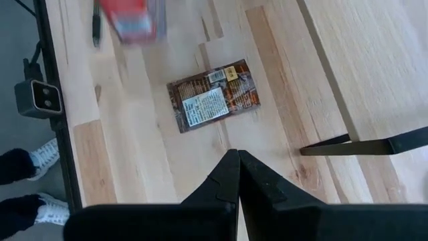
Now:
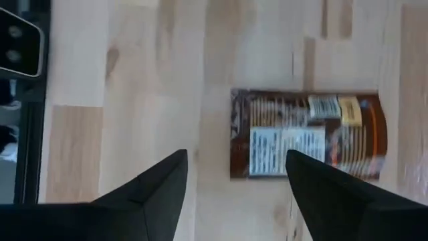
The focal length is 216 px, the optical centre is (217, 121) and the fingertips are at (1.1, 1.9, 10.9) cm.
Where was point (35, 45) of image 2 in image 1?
[56, 96]
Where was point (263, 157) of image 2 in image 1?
[193, 114]
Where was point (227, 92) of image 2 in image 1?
[165, 87]
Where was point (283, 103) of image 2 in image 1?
[195, 82]
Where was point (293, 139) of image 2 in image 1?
[206, 98]
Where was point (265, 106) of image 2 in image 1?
[186, 87]
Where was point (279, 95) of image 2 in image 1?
[192, 79]
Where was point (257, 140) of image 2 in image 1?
[188, 106]
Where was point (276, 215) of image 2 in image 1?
[213, 145]
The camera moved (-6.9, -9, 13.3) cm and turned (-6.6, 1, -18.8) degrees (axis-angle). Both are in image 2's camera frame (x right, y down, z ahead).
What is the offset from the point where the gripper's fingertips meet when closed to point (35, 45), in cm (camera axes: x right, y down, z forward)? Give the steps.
Match in image 1: (56, 96)
Lens distortion: small
Without the rotation = (56, 96) rotated by (6.6, -1, 18.8) degrees = (66, 16)
Shift in x = 66 - 35 = 31 px
Pixels from centre = 66 - 217 = -151 px
Depth = (focal length * move right - pixels from centre * move ahead) / shift = (216 * (-6.9) - (-151) * 13.3) / 31 = (-1490.4 - (-2008.3)) / 31 = 517.9 / 31 = 16.7 cm
Right of the camera ≈ -14.3 cm
Down from the camera ≈ -6.0 cm
From the fingertips = (right, down, depth) - fingertips = (-14.3, -6.0, 16.7) - (1.1, 1.9, 10.9) = (-15.4, -7.9, 5.8) cm
Between the fingers? no
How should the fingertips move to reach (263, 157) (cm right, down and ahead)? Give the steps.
Match in image 1: (193, 114)
Lens distortion: small
Without the rotation = (193, 114) rotated by (6.6, -1, 18.8) degrees = (197, 81)
Shift in y = 81 - 157 = -76 px
Pixels from centre = 81 - 121 = -40 px
Depth = (focal length * move down - pixels from centre * move ahead) / shift = (216 * (-9) - (-40) * 13.3) / (-76) = (-1944 - (-532)) / (-76) = -1412 / (-76) = 18.6 cm
Right of the camera = (x - centre x) * depth / focal length = (263 - 217) * 18.6 / 216 = 4.0 cm
Down from the camera = (y - centre y) * depth / focal length = (157 - 121) * 18.6 / 216 = 3.1 cm
From the fingertips = (right, down, depth) - fingertips = (4.0, 3.1, 18.6) - (1.1, 1.9, 10.9) = (2.9, 1.2, 7.7) cm
Between the fingers? no
